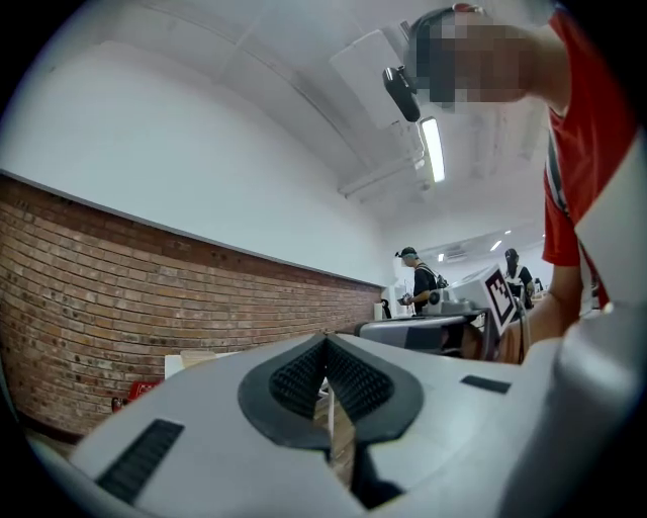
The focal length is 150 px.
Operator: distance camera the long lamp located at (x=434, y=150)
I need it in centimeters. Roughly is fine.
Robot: about 156 cm
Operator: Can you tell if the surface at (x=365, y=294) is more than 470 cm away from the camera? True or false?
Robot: false
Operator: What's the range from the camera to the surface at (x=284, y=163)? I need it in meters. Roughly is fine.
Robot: about 1.49 m
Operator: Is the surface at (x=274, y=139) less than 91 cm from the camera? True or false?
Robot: false
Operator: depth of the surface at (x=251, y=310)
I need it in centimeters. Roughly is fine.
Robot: about 109 cm
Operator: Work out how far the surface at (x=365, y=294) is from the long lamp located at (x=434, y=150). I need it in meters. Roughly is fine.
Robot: about 2.55 m
